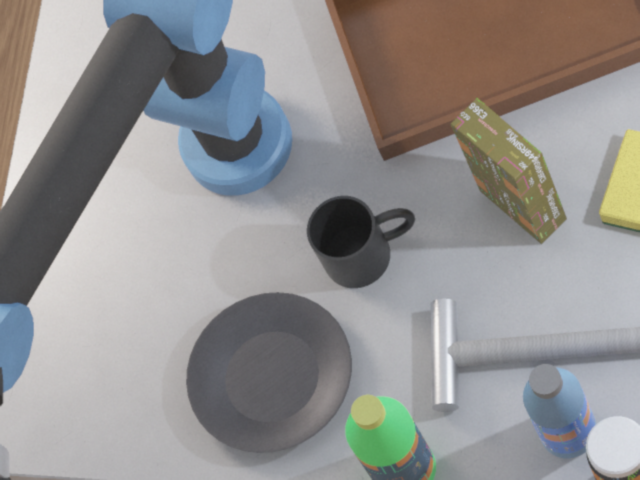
Now find how far the plate seen at [269, 372] is from the mug seen at [354, 239]. In meters, please. 0.16m
Report the point-to-point distance between the surface at [398, 62] and the bottle seen at [558, 410]. In meters, please. 0.48m
The bottle seen at [558, 410] is less than 5m from camera, true? (Y/N) Y
